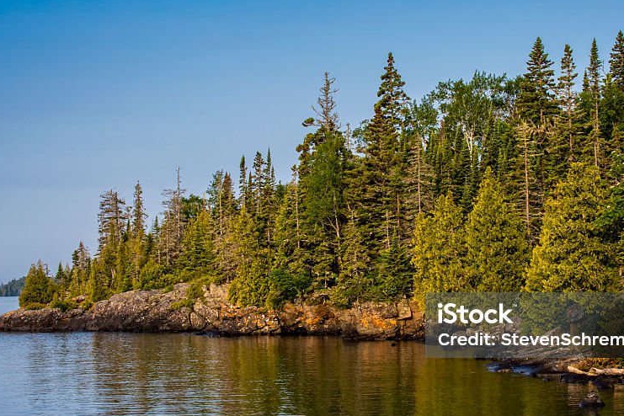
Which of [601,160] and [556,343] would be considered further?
[601,160]

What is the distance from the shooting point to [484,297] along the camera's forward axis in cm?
7399

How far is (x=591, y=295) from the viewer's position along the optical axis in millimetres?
56438

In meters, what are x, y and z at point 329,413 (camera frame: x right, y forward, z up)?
(1.10, 41.81, -12.66)

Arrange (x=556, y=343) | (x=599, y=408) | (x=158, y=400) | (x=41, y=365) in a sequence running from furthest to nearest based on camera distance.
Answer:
(x=41, y=365) → (x=556, y=343) → (x=158, y=400) → (x=599, y=408)

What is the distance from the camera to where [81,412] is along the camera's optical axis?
44.9 meters

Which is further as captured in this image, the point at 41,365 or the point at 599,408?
the point at 41,365

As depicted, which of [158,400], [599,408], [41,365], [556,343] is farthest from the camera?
[41,365]

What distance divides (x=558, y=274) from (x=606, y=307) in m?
4.97

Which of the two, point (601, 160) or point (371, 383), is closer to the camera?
point (371, 383)

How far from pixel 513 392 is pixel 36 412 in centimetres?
3220

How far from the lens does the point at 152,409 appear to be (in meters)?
44.7

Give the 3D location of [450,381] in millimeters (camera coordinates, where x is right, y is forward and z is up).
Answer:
(10820, 52751, -13625)

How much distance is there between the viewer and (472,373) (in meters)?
57.2

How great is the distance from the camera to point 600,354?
180 ft

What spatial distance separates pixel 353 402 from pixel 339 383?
807cm

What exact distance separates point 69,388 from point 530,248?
48130 millimetres

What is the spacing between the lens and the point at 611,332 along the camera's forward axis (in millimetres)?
54528

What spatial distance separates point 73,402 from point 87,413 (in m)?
5.16

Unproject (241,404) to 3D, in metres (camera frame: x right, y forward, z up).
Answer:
(-4.74, 45.76, -13.21)

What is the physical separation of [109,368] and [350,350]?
26664 millimetres

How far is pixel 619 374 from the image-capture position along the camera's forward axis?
51.0 metres

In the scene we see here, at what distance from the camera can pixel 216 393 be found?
50351mm
